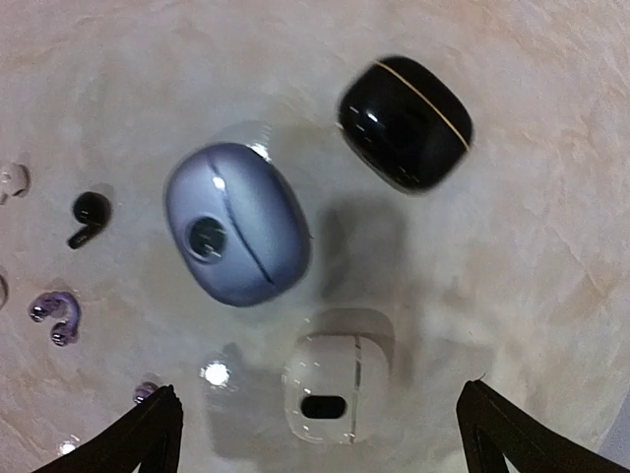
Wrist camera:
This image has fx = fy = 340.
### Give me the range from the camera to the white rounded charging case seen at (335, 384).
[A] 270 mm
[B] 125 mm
[B] 125 mm

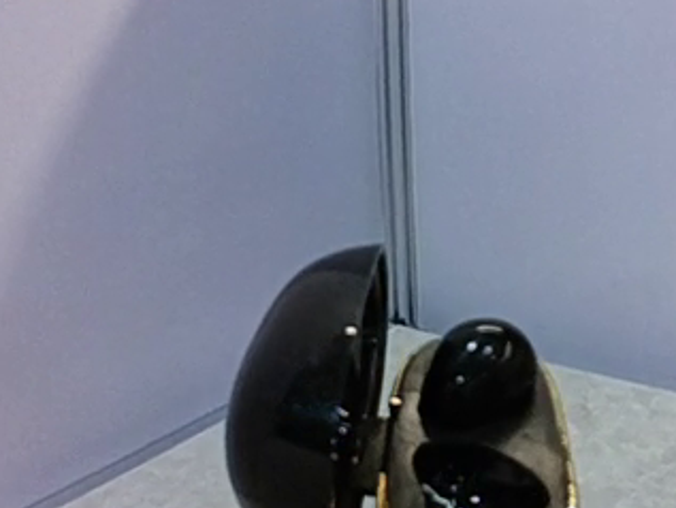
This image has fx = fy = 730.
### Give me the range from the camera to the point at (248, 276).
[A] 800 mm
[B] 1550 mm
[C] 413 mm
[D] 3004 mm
[A] 800 mm

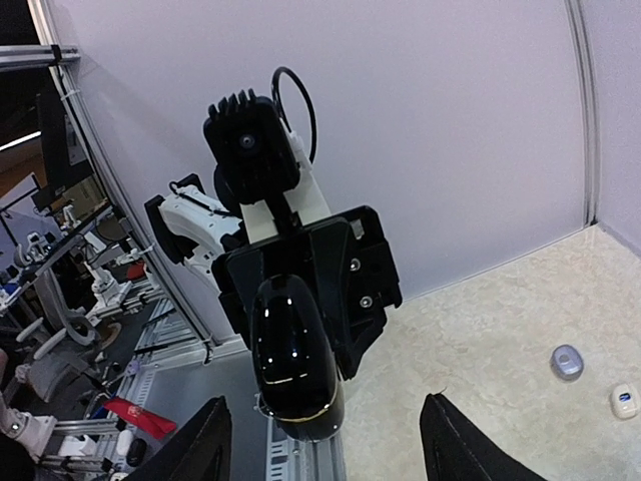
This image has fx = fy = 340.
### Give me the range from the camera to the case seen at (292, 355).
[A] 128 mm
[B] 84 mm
[B] 84 mm

